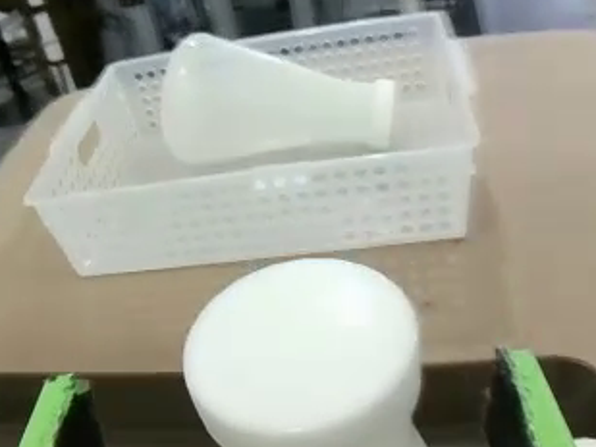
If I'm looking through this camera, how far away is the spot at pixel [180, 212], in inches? 16.5 inches
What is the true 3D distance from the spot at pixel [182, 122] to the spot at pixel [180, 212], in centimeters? 11.1 centimeters
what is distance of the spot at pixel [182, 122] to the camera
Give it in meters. 0.504 meters
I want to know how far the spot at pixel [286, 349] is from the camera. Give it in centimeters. 14.1 centimeters
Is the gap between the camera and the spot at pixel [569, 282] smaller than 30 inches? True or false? true
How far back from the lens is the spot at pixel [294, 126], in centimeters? 50.6 centimeters
